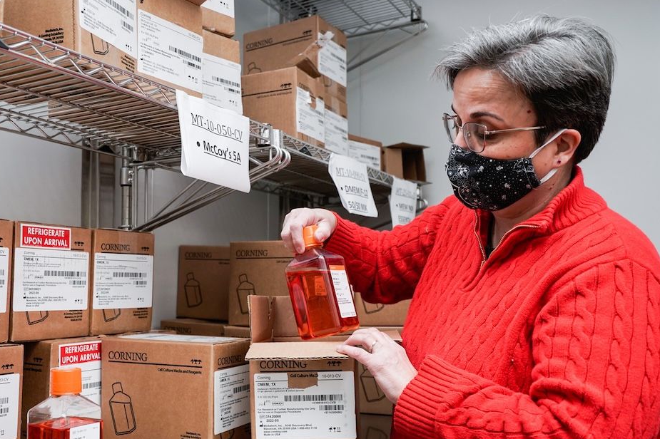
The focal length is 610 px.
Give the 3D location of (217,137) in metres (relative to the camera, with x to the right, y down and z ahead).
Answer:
(-0.21, -0.15, 1.11)

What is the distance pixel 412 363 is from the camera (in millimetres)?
998

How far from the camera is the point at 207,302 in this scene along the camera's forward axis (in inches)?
66.7

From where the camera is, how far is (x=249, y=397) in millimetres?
1164

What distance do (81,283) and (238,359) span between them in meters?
0.33

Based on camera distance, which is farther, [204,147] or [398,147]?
[398,147]

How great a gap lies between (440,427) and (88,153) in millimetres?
1152

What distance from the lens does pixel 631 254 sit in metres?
0.81

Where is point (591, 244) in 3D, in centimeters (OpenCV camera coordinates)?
(36, 3, 84)

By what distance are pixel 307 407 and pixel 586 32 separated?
751mm

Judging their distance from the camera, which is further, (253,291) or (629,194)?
(629,194)

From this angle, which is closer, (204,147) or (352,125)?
(204,147)

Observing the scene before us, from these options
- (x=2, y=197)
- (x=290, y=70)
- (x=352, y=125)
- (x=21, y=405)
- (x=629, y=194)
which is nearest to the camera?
(x=21, y=405)

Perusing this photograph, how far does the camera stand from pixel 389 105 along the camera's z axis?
8.44 feet

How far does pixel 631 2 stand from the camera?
7.28 feet

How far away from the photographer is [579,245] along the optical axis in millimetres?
855

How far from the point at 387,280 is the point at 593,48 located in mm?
583

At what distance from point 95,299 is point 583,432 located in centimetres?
88

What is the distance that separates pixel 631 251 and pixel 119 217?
1228mm

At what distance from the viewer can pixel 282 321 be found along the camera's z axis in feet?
3.94

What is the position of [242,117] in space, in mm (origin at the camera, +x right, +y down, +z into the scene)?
(-174, -201, 1201)

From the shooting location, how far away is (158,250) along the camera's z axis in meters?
1.76

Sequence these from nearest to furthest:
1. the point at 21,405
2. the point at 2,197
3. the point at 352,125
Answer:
the point at 21,405
the point at 2,197
the point at 352,125
